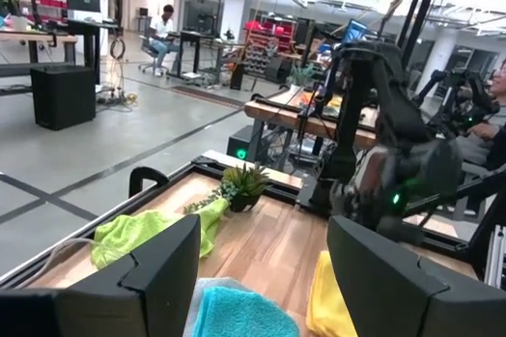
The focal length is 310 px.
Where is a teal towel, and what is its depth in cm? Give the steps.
Pixel: (242, 322)
Edges: (198, 317), (290, 317)
Size in pixels = 290 - 198 = 92 px
True size ~ 12.5 cm
Depth = focal length * true size / size in pixels = 310 * 12.5 / 92 = 42.1 cm
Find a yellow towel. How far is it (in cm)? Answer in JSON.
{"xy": [328, 319], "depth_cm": 49.5}
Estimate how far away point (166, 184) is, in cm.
78.2
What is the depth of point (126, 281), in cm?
6.2
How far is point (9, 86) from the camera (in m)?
3.33
